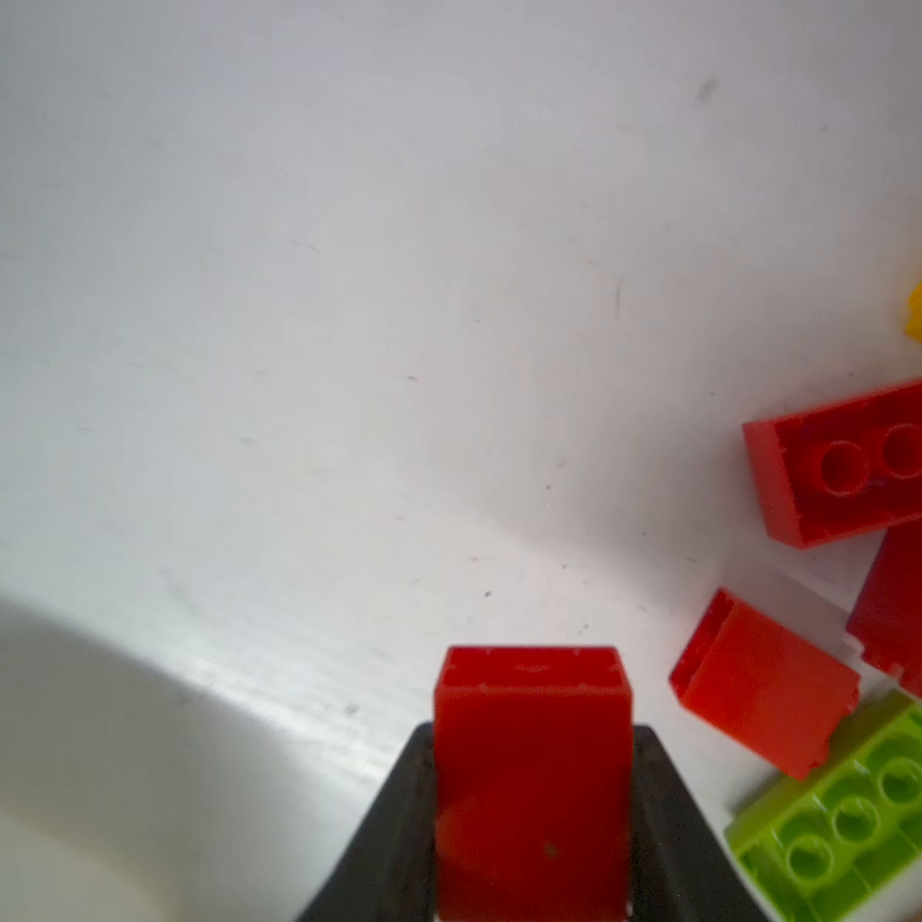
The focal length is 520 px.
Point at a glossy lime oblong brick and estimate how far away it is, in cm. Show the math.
Pixel: (833, 834)
Opposite edges: (816, 770), (899, 872)
Apparent size = sqrt((899 - 816)^2 + (872 - 770)^2) = 132 px
Physical size: about 3.4 cm
Distance from the camera = focal length * physical size / apparent size = 520 * 3.4 / 132 = 13.4 cm
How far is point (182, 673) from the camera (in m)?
0.162
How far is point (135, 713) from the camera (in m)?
0.162
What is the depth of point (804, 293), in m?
0.152
